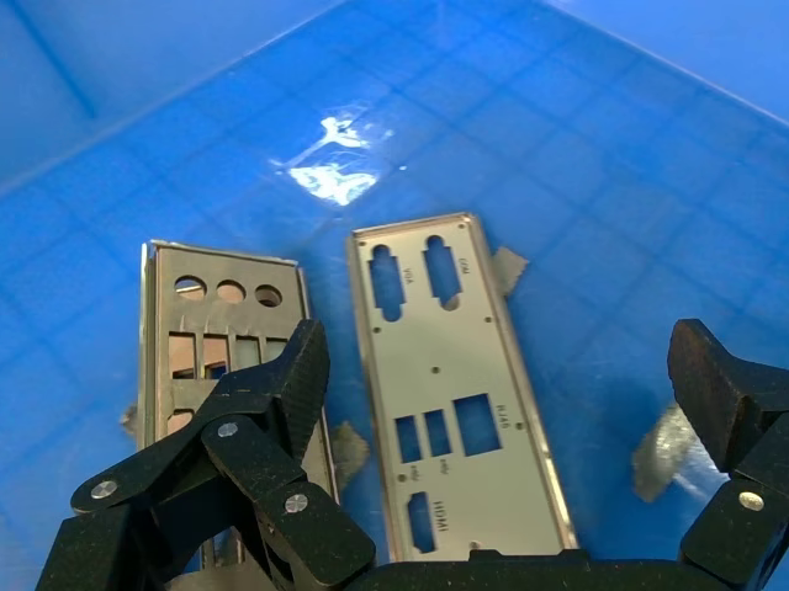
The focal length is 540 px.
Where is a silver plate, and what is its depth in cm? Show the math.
Location: (441, 353)
Opposite edges: (372, 403), (528, 380)
Span in the image = sqrt((528 - 372)^2 + (403 - 380)^2) = 158 px
Real span ≈ 4.7 cm
Depth = focal length * real span / span in the image = 540 * 4.7 / 158 = 16.1 cm
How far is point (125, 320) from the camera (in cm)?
16.9
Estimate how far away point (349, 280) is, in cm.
18.0
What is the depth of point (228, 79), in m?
0.227
